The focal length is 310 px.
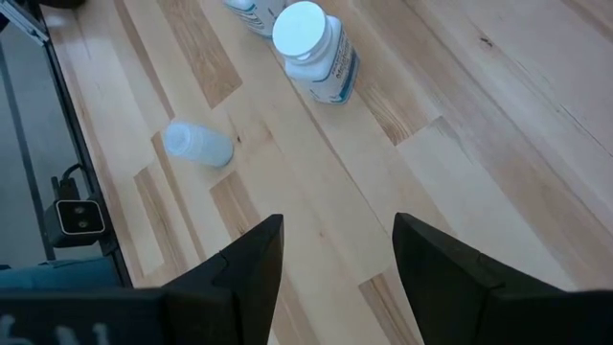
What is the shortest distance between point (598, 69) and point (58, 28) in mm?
656

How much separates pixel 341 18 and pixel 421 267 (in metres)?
0.270

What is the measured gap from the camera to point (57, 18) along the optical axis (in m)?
0.475

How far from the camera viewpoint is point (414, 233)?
0.287 feet

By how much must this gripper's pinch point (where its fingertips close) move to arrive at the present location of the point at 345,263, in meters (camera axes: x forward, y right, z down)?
(0.154, 0.017, 0.055)

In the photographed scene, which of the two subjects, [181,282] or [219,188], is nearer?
[181,282]

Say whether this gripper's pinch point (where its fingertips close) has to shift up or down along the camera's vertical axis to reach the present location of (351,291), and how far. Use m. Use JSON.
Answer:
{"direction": "down", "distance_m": 0.077}

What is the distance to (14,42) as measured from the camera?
509 millimetres

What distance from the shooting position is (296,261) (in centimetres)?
28.0

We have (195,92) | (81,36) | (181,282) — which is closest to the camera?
(181,282)

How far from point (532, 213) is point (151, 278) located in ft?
1.191

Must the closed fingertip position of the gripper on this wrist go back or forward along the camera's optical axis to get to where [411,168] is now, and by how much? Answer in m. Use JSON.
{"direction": "forward", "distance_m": 0.142}

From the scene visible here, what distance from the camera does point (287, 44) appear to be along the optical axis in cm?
21.1

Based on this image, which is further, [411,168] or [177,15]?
[177,15]

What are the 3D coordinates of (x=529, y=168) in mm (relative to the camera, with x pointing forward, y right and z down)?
(221, 155, -6)

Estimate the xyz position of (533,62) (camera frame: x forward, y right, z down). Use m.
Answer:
(0.227, 0.163, -0.083)

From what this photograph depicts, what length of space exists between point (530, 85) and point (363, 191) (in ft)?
0.478

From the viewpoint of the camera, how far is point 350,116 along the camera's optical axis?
0.906 feet

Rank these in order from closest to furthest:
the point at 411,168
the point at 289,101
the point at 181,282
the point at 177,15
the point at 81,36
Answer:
the point at 181,282 → the point at 411,168 → the point at 289,101 → the point at 177,15 → the point at 81,36

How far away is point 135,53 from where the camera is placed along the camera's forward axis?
396 millimetres

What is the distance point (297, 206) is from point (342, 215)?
0.043 metres

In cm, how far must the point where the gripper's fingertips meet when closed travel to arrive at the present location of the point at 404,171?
16.0

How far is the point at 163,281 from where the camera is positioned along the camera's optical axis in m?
0.333

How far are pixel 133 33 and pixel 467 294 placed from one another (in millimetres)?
479

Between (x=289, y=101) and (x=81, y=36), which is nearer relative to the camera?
(x=289, y=101)

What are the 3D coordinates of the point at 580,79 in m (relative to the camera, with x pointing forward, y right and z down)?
(0.216, 0.188, -0.068)

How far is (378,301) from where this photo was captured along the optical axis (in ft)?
0.817
